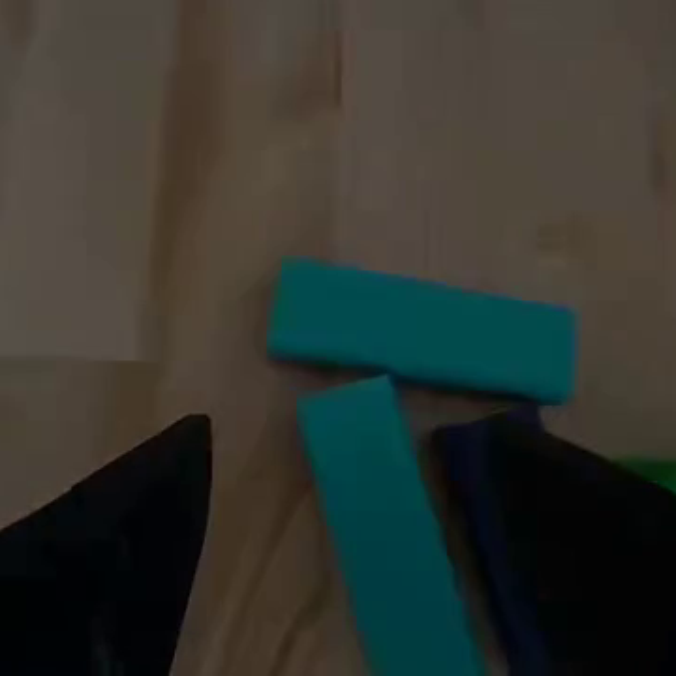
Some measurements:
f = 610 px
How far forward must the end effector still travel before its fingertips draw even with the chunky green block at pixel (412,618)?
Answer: Roughly 1.0 centimeters
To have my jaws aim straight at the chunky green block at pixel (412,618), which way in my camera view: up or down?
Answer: Down
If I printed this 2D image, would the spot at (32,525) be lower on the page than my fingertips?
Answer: Yes
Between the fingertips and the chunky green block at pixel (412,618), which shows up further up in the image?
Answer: The fingertips
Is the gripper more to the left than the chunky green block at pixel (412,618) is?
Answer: Yes
